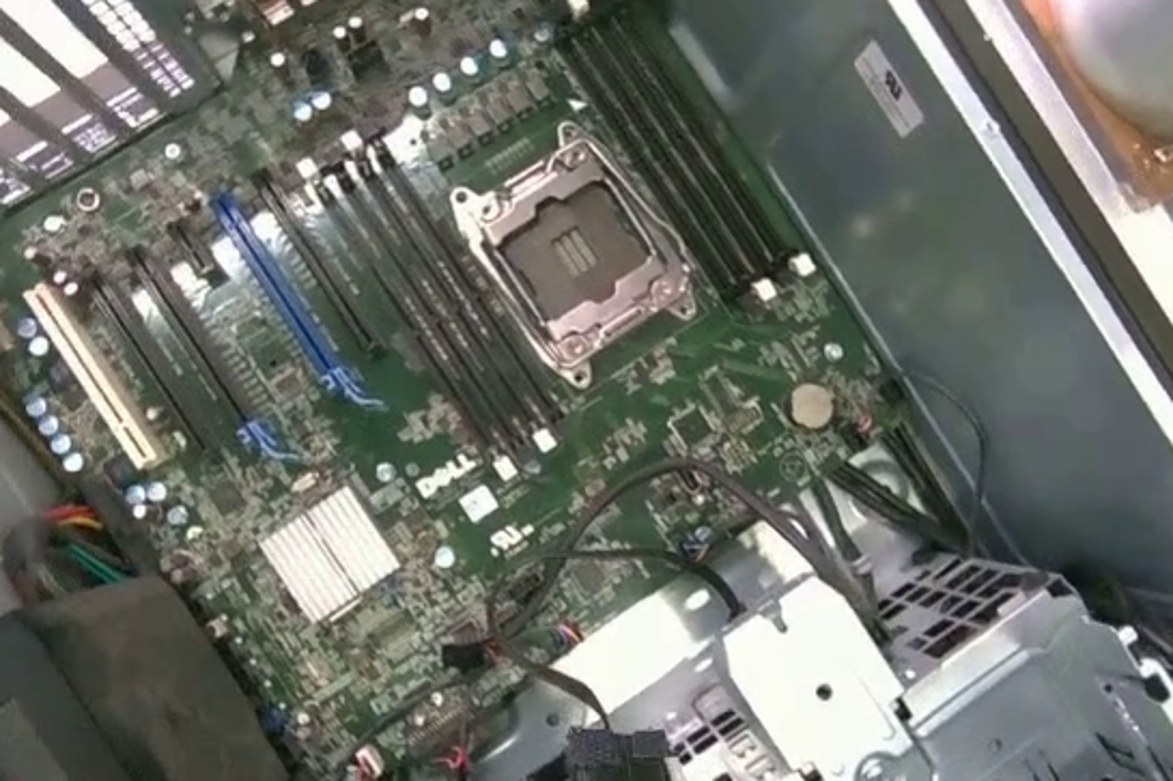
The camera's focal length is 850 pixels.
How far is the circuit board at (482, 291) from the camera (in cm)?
36.9
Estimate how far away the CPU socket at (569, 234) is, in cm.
37.1
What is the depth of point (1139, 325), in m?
0.236
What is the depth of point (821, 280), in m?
0.384
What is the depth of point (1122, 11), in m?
0.388
